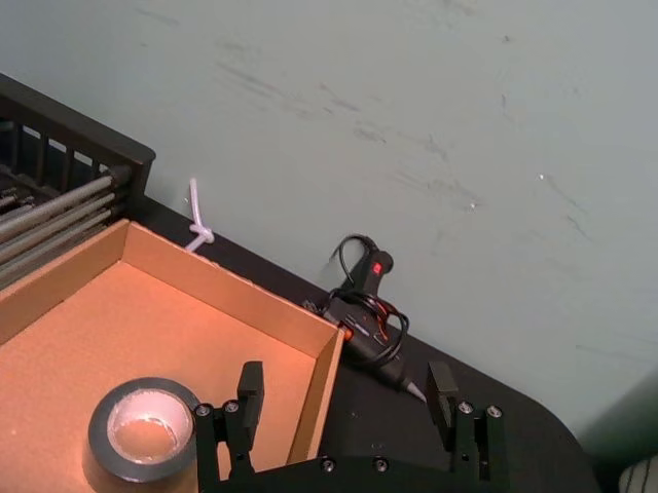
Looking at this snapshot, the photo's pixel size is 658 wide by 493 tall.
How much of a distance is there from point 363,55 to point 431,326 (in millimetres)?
278

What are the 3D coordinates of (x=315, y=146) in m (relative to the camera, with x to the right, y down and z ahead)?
(-0.015, -0.100, 0.379)

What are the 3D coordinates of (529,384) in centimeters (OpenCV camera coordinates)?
(22.5, 15.0, 45.5)

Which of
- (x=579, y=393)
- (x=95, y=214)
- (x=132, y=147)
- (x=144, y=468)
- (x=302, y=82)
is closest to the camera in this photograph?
(x=144, y=468)

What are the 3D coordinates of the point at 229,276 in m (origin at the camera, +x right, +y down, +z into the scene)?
(-0.082, 0.020, 0.326)

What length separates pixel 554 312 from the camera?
1.348ft

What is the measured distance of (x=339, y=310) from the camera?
347 mm

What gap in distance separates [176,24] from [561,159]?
1.182ft

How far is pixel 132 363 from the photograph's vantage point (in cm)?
26.8

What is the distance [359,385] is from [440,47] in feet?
0.945

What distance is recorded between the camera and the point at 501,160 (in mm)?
356

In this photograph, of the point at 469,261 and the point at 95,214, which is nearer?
the point at 95,214

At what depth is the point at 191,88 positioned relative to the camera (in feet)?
1.248

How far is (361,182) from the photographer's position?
0.385 m

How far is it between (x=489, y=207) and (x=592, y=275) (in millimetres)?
124

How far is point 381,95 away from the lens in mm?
350

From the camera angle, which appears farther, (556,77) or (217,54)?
(217,54)

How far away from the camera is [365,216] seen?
0.399 meters

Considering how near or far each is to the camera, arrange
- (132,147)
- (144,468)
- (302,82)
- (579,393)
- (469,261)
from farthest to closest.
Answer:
(579,393)
(469,261)
(302,82)
(132,147)
(144,468)

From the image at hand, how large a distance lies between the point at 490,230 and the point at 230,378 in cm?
26.7

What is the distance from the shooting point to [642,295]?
0.389 m

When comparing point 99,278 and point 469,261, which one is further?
point 469,261

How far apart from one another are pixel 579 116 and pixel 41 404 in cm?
43.0
